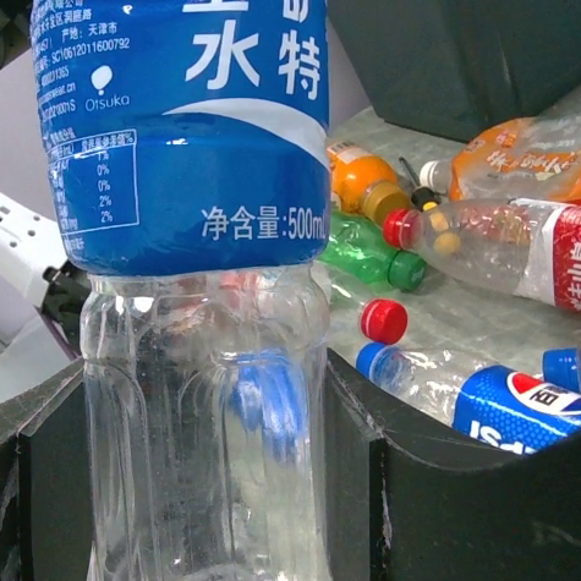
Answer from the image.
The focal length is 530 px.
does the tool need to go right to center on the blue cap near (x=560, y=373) Yes.
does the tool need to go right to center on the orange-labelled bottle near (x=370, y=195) Yes.
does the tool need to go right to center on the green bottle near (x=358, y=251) Yes.
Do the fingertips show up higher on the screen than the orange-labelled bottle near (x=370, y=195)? No.
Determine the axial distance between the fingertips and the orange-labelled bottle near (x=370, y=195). 12.5 in.
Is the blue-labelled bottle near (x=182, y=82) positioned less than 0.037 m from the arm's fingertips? No.
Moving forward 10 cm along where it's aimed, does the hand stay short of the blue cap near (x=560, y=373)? No.
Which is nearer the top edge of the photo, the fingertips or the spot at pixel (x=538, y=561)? The fingertips.
